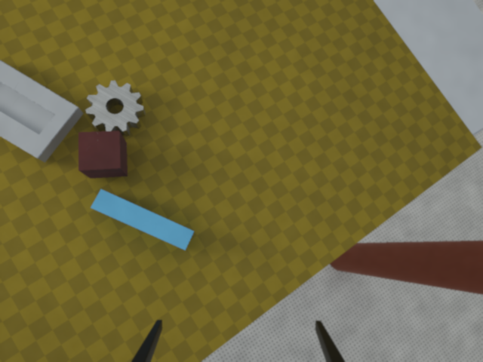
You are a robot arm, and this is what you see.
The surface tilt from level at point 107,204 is 0 degrees.
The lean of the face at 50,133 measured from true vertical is 89 degrees.
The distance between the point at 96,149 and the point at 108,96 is 4.8 cm.
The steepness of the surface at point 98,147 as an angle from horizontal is 0 degrees.
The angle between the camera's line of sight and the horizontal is 76 degrees.
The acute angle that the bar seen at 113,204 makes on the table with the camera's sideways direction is 24 degrees.
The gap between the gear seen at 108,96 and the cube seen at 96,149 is 0.4 cm.
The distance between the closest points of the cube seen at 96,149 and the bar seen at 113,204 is 1.2 cm.
